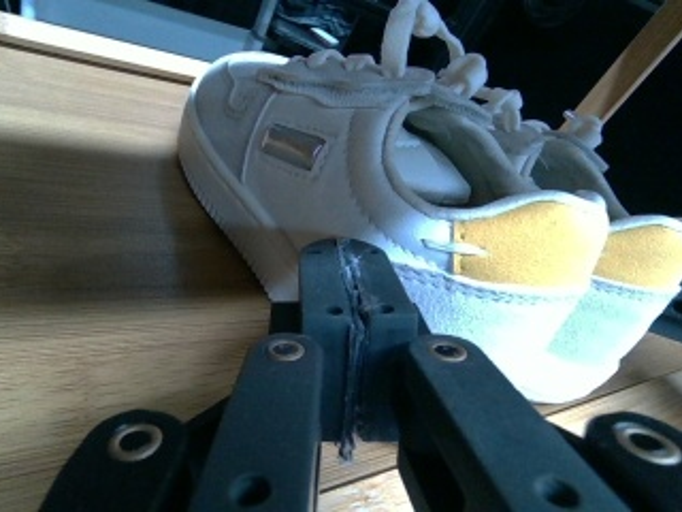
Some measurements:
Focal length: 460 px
> Quick one: depth of the spot at pixel (x=295, y=28)? [centimetres] Roughly is fine.
187 centimetres
> I'm wondering how far the spot at pixel (x=295, y=28) is from the spot at pixel (x=275, y=152). [centimetres] Roughly is fine.
196 centimetres
> Could you estimate how far the spot at pixel (x=192, y=146) is from the camera? [centimetres] Roughly is fine.
15 centimetres
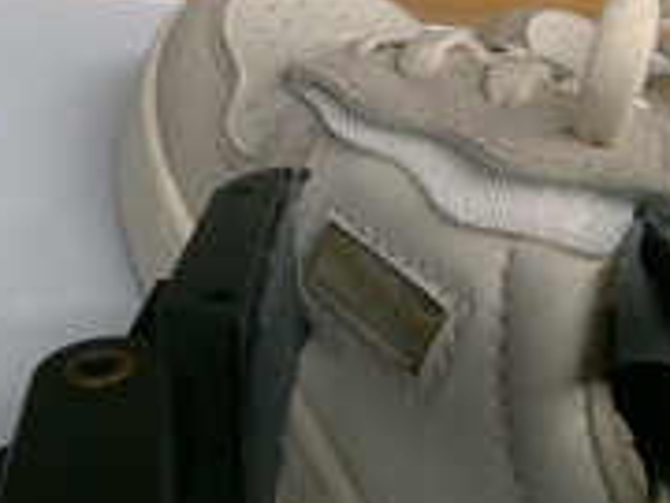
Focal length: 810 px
> Quick one: depth of the spot at pixel (x=202, y=76)? [centimetres] Roughly is fine.
13 centimetres
> I'm wondering how far the spot at pixel (x=463, y=5) is from the spot at pixel (x=202, y=76). [centimetres] Roughly is fine.
14 centimetres
> Could you estimate how far the spot at pixel (x=463, y=5) is from the camera? [centimetres] Roughly is fine.
24 centimetres
